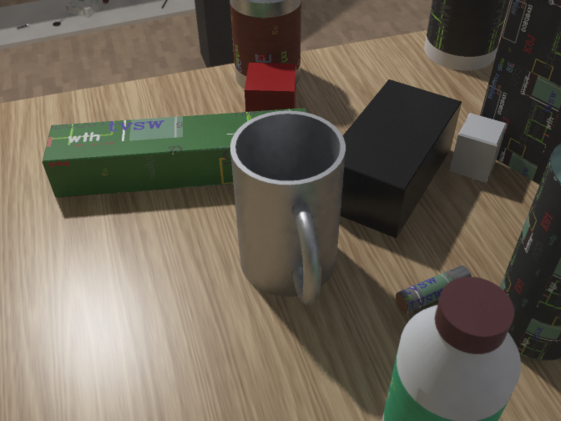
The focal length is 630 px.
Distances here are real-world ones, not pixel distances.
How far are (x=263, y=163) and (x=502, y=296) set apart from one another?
189 mm

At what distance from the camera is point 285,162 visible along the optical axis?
40.7 centimetres

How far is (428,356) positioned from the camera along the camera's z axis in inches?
10.49

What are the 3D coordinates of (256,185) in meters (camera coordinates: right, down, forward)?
(-0.013, -0.014, 0.342)

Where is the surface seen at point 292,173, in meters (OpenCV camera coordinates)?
(0.008, -0.025, 0.414)

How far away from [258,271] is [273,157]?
74mm

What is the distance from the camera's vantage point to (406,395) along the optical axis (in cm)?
28.3

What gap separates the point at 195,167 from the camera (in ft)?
1.53

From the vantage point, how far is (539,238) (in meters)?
0.32

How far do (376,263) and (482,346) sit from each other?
0.579ft

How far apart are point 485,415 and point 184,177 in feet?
0.92

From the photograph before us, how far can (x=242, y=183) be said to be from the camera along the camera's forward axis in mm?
351

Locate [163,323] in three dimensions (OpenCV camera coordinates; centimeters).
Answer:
(-7.3, 7.1, 39.3)

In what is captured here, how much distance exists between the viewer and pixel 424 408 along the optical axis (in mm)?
275

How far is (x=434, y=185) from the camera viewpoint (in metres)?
0.48

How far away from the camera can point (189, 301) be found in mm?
404
